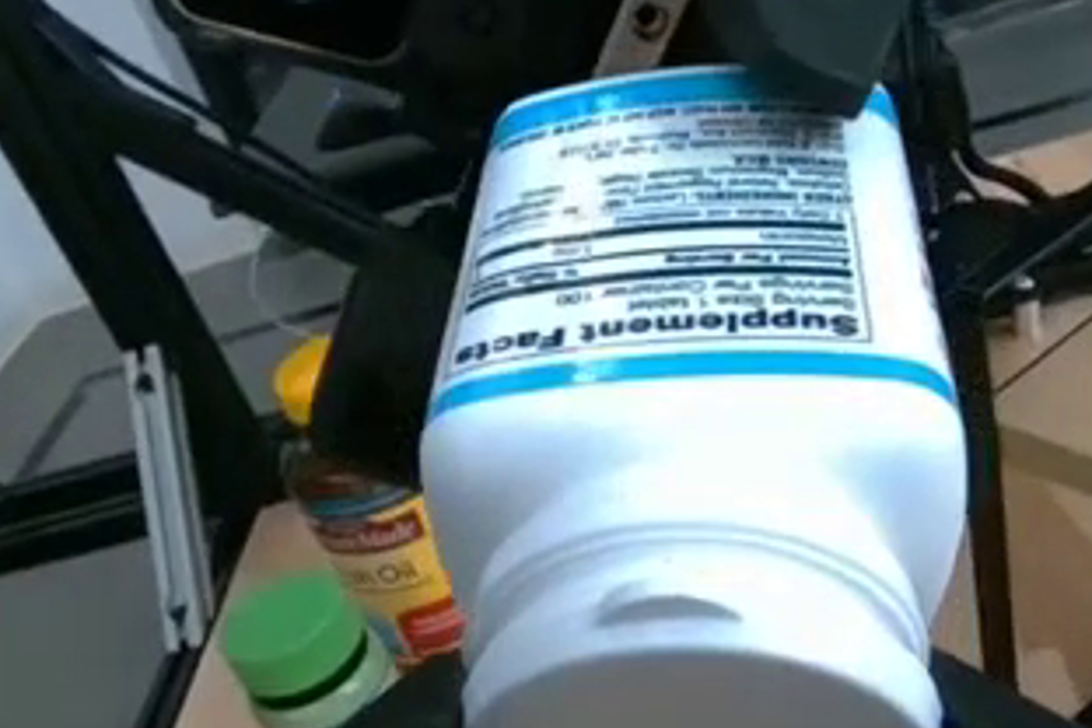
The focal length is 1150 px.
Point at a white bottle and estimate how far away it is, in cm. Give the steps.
Location: (698, 481)
Opposite edges: (429, 493), (960, 455)
Apparent span = √((960 - 429)² + (493 - 455)²) = 532 px
True span ≈ 4.4 cm
Distance = focal length × true span / apparent span = 1150 × 4.4 / 532 = 9.5 cm
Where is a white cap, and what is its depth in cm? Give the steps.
Location: (698, 698)
Opposite edges: (467, 705), (936, 705)
Apparent span = 936 - 467 = 469 px
True span ≈ 3.5 cm
Distance = focal length × true span / apparent span = 1150 × 3.5 / 469 = 8.6 cm
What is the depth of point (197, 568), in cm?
55.8
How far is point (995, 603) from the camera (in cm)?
30.6
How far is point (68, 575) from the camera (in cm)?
66.9
